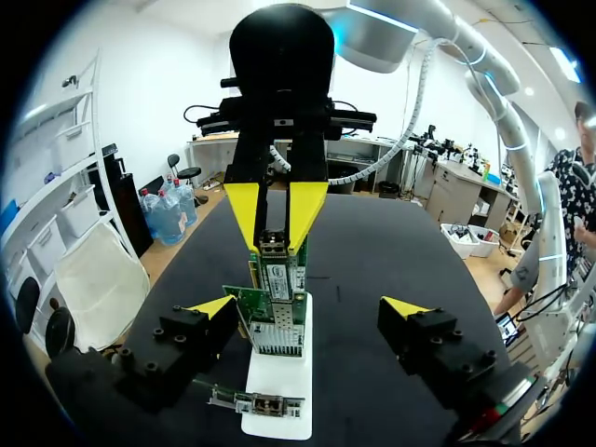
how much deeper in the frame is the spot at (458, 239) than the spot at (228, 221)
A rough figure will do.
roughly 963 millimetres

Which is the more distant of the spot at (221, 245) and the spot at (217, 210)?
the spot at (217, 210)

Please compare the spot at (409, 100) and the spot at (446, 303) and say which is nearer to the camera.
the spot at (446, 303)

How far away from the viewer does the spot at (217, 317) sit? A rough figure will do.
roughly 80 millimetres

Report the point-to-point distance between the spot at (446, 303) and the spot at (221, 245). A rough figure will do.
roughly 482 millimetres

